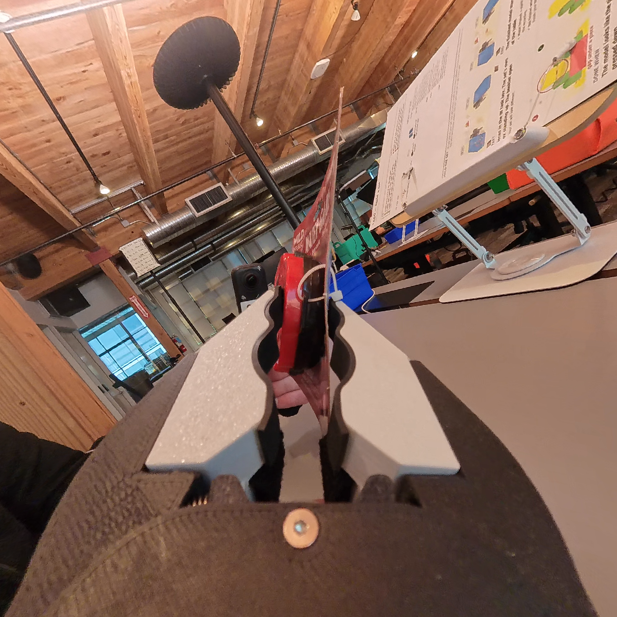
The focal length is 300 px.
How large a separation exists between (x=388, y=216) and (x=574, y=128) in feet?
0.99

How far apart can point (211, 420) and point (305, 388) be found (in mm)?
92

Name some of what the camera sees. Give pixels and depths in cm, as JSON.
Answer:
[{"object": "printed instruction sheet", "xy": [506, 79], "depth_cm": 39.3}, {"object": "counter", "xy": [525, 391], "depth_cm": 24.5}, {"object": "white stand", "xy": [548, 254], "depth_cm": 43.8}]

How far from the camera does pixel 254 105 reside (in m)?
4.60

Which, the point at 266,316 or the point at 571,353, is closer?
the point at 266,316

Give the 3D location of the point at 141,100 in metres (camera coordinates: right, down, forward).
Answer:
(-1.558, -1.920, 2.848)

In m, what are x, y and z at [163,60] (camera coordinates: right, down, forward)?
(-0.555, -0.941, 1.180)

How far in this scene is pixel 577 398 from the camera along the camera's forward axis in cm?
21.2

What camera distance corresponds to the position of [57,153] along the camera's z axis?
3281 mm

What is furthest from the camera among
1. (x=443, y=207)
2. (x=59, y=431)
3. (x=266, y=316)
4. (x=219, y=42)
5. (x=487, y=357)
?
(x=219, y=42)

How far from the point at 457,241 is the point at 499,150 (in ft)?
6.07

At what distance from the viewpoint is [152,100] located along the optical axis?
344.3cm

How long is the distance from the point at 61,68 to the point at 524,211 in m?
3.72

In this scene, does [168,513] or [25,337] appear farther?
[25,337]

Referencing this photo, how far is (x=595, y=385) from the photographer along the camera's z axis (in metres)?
0.21

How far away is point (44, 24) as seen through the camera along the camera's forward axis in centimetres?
226.2

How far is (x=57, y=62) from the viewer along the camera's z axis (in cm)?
252.2

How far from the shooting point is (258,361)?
9.0cm
